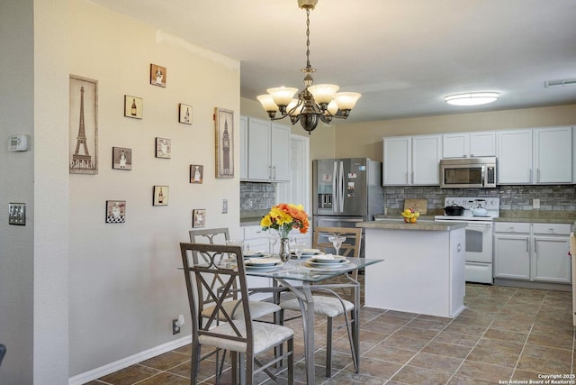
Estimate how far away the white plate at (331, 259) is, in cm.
290.3
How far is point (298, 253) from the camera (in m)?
3.09
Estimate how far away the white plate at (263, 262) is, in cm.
282.9
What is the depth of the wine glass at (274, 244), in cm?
315.0
